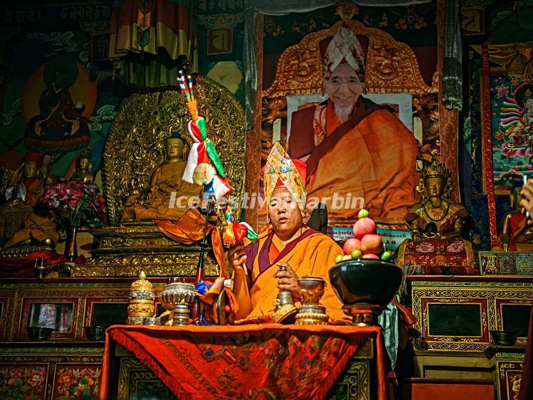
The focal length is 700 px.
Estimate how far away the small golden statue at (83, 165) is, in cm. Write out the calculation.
Edge pixels: (86, 147), (86, 183)
Real span ≈ 31.3 cm
Apparent span = 183 - 147 = 36 px
Distance from the camera = focal length × real span / apparent span = 700 × 31.3 / 36 = 608.6 cm
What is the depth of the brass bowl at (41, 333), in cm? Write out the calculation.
Edge pixels: (26, 330), (53, 330)
Real span ≈ 18.4 cm
Apparent span = 53 - 26 = 27 px
Distance from the camera = focal length × real span / apparent span = 700 × 18.4 / 27 = 477.0 cm
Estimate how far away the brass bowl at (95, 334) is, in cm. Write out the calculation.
Edge pixels: (85, 332), (104, 332)
Real span ≈ 13.0 cm
Apparent span = 104 - 85 = 19 px
Distance from the camera = focal length × real span / apparent span = 700 × 13.0 / 19 = 478.9 cm
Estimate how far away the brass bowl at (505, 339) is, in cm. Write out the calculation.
Edge pixels: (491, 336), (516, 337)
Real span ≈ 15.7 cm
Apparent span = √((516 - 491)² + (337 - 336)²) = 25 px
Distance from the camera = focal length × real span / apparent span = 700 × 15.7 / 25 = 439.6 cm
